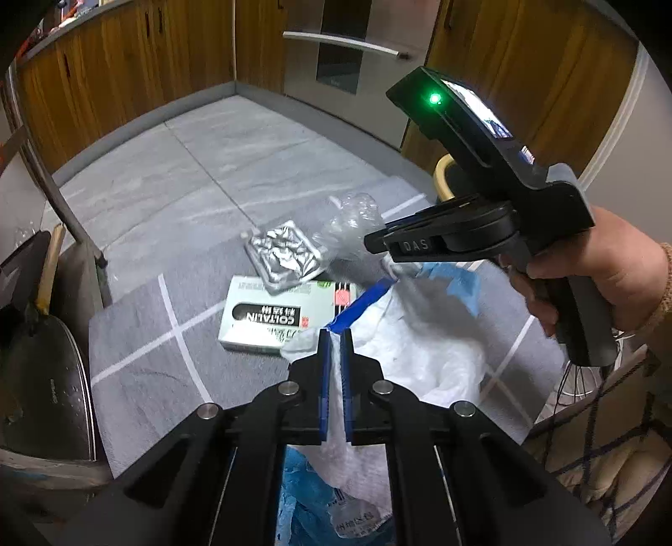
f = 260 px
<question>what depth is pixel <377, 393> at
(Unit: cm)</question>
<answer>7.5 centimeters</answer>
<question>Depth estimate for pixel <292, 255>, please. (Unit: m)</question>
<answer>0.268 meters</answer>
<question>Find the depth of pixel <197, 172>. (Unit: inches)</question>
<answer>28.4 inches</answer>
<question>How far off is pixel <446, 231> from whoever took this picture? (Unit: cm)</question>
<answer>11.5 centimeters</answer>
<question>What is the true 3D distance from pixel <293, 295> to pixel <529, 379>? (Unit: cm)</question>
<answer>29.8 centimeters</answer>
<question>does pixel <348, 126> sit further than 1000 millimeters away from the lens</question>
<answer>No</answer>
